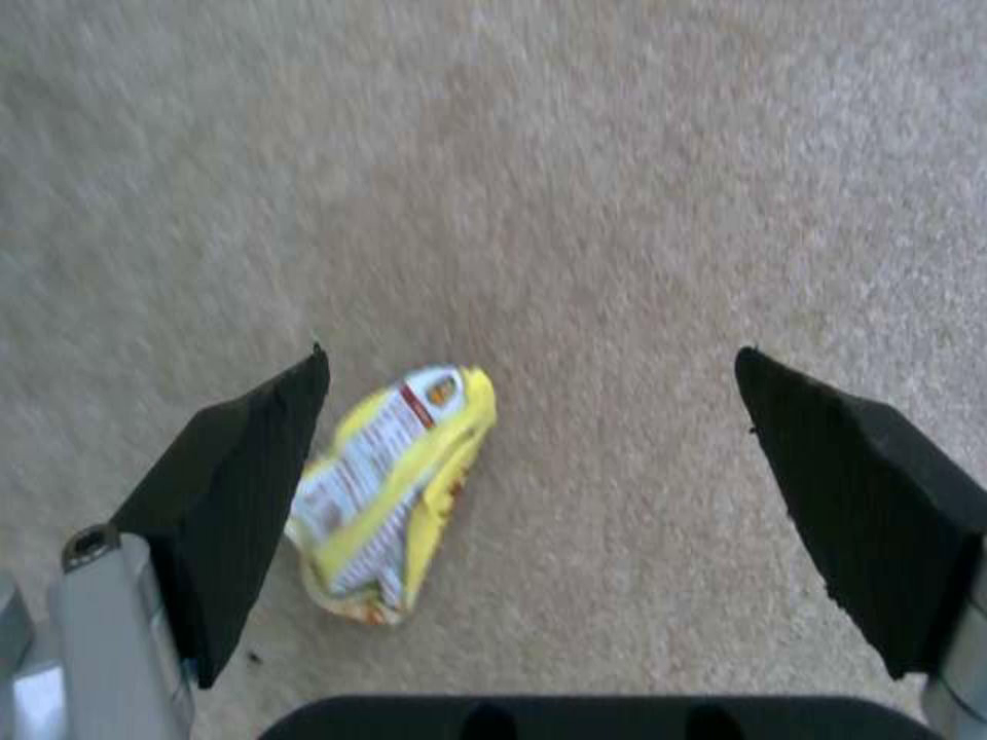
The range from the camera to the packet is 214 millimetres.
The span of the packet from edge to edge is 58 millimetres.
